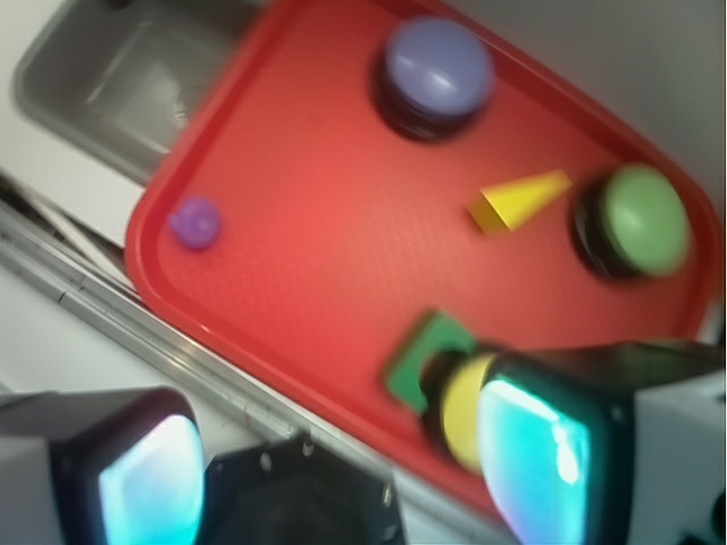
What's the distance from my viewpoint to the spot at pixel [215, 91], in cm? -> It's about 26.4 cm away.
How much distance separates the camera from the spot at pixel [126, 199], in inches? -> 10.3 in or so.
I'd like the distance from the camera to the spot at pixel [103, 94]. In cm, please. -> The spot at pixel [103, 94] sits about 29.2 cm away.
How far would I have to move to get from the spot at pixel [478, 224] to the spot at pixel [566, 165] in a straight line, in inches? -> About 3.6 in.
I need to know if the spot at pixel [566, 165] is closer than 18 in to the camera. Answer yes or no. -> yes
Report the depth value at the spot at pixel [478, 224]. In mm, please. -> I'd say 275 mm.
